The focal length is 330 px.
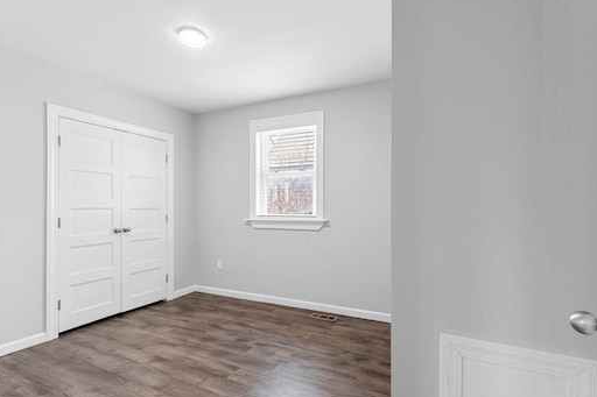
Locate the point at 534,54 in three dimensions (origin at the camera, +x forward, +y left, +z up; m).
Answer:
(1.13, -0.84, 0.51)

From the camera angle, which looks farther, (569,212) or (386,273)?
(386,273)

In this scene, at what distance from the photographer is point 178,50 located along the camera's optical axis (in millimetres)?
2803

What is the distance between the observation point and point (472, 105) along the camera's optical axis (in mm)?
1245

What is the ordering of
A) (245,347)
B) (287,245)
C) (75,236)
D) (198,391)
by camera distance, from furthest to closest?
(287,245) > (75,236) > (245,347) > (198,391)

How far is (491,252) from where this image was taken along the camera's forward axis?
120cm

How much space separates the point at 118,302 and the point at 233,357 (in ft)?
6.00

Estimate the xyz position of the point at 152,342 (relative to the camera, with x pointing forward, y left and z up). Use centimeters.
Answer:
(290, 128, -128)

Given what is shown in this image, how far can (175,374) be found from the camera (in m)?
2.33

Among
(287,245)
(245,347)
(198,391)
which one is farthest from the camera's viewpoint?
(287,245)

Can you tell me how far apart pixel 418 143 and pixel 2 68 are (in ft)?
11.0

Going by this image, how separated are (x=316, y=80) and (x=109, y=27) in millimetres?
1839

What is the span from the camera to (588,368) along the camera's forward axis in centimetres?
101

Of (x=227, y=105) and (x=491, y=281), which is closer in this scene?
(x=491, y=281)

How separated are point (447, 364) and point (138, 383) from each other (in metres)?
2.02

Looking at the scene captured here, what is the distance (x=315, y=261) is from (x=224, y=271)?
54.6 inches

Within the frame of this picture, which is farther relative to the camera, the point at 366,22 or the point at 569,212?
the point at 366,22

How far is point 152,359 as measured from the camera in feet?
8.49

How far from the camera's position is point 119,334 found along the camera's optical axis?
3.12 meters

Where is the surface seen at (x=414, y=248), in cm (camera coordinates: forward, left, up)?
(136, -50, -21)

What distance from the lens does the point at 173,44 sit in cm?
271

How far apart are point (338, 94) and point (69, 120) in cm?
270

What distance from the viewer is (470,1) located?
4.11 ft
